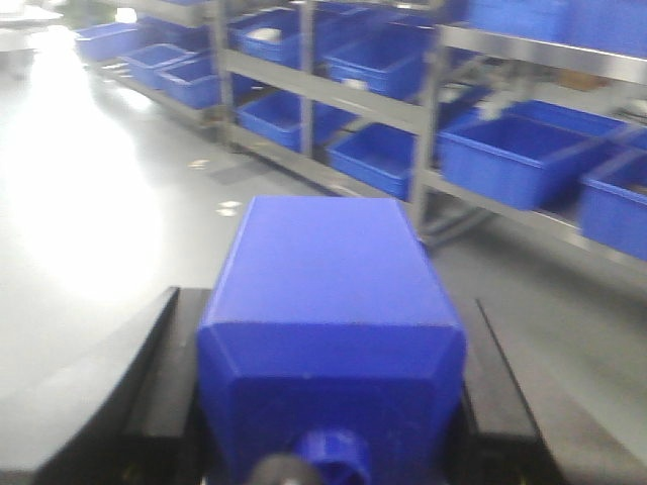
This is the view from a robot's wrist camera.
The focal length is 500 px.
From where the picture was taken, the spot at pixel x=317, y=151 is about 7 feet away.
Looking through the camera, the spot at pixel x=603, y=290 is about 6 feet away.
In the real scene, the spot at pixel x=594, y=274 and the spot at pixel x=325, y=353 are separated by 7 feet, point to point.
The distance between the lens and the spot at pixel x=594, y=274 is 6 feet.
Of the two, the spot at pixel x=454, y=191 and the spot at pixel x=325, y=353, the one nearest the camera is the spot at pixel x=325, y=353.
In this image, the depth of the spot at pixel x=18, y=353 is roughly 5 feet.
